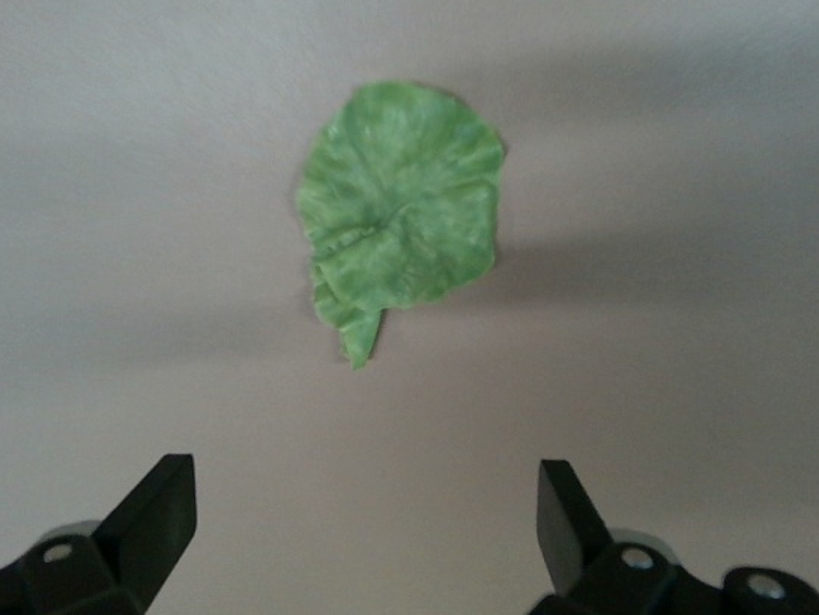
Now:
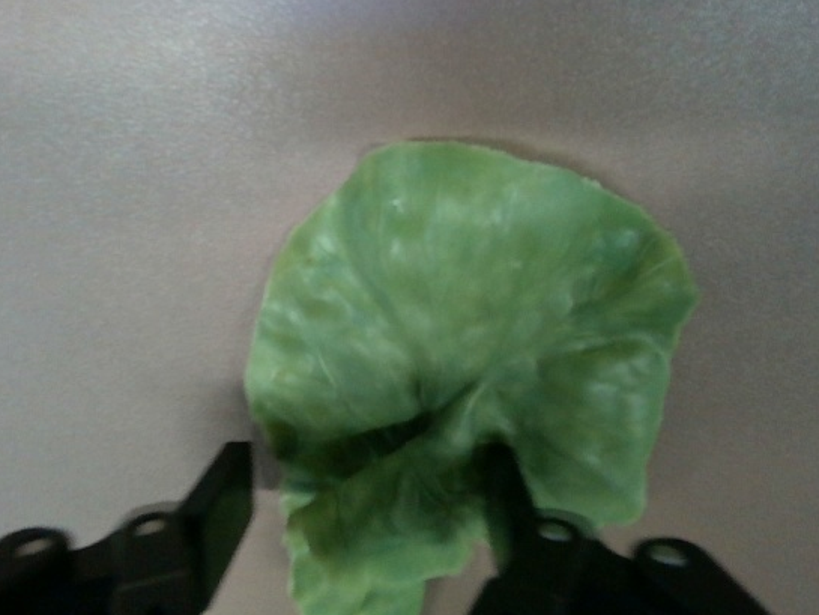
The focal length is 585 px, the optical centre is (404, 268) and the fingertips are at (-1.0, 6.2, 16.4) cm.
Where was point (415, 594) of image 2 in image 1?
[376, 316]
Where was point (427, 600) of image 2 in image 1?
[381, 321]
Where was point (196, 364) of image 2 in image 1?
[275, 188]
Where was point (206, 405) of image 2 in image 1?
[278, 209]
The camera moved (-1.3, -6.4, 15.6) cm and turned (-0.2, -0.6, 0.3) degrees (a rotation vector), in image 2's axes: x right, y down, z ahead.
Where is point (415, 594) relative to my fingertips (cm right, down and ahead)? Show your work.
In image 1: (376, 316)
Lens distortion: small
With the camera's turn undone = (376, 316) rotated by (0.2, 0.6, -0.3) degrees = (382, 314)
Disparity in y = 314 - 594 = -280 px
Pixels from centre = 314 - 268 = 46 px
Depth = (focal length * move down - pixels from centre * move ahead) / disparity = (585 * (-6.4) - 46 * 15.6) / (-280) = (-3744 - 717.6) / (-280) = -4461.6 / (-280) = 15.9 cm
Right of the camera = (x - centre x) * depth / focal length = (415 - 404) * 15.9 / 585 = 0.3 cm
Down from the camera = (y - centre y) * depth / focal length = (594 - 268) * 15.9 / 585 = 8.9 cm
Offset = (right, down, depth) - fingertips = (0.3, 8.9, 15.9) - (-1.0, 6.2, 16.4) = (1.3, 2.7, -0.5) cm
If I closed now, would that point be between the fingertips? no
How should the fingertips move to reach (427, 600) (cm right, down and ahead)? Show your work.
In image 1: (381, 321)
Lens distortion: small
With the camera's turn undone = (381, 321) rotated by (0.2, 0.6, -0.3) degrees = (387, 319)
Disparity in y = 319 - 600 = -281 px
Pixels from centre = 319 - 268 = 51 px
Depth = (focal length * move down - pixels from centre * move ahead) / disparity = (585 * (-6.4) - 51 * 15.6) / (-281) = (-3744 - 795.6) / (-281) = -4539.6 / (-281) = 16.2 cm
Right of the camera = (x - centre x) * depth / focal length = (427 - 404) * 16.2 / 585 = 0.6 cm
Down from the camera = (y - centre y) * depth / focal length = (600 - 268) * 16.2 / 585 = 9.2 cm
Offset = (right, down, depth) - fingertips = (0.6, 9.2, 16.2) - (-1.0, 6.2, 16.4) = (1.6, 3.0, -0.2) cm
If I closed now, would that point be between the fingertips? no
